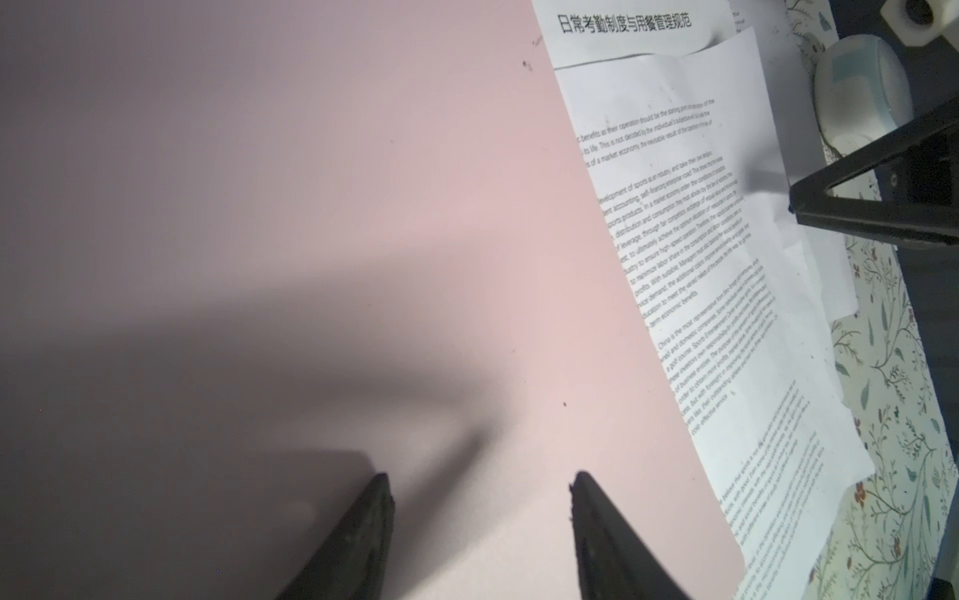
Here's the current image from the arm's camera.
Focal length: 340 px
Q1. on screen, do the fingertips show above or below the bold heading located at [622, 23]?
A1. Below

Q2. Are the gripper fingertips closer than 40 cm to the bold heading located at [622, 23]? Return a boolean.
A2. True

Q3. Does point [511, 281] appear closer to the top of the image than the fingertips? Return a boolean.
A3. True

